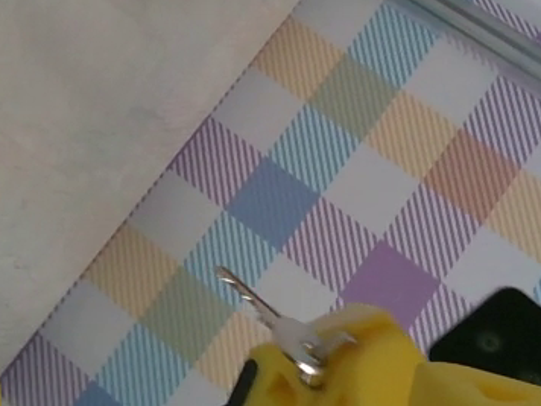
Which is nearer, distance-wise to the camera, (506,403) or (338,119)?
(506,403)

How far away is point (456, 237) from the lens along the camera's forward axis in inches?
30.31

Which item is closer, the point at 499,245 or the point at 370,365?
the point at 370,365

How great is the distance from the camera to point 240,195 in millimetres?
772

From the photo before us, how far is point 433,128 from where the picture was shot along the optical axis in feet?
2.605

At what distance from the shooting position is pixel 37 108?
35.6 cm

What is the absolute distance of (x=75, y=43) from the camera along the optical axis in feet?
1.137

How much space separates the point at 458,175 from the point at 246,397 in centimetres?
67.5

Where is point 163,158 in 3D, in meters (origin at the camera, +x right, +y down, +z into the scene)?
(-0.121, -0.050, 0.665)

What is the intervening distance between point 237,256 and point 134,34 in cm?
40.1

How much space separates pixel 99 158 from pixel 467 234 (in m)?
0.478

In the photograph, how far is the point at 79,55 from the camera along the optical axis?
1.186 feet

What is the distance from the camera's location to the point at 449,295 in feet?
2.484

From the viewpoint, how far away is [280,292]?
2.470 ft

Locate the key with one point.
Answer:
(269, 320)

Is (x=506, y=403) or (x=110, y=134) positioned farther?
(x=110, y=134)

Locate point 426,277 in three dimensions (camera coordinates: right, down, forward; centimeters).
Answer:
(18.7, 9.0, 76.1)

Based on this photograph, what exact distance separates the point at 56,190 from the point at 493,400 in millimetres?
432
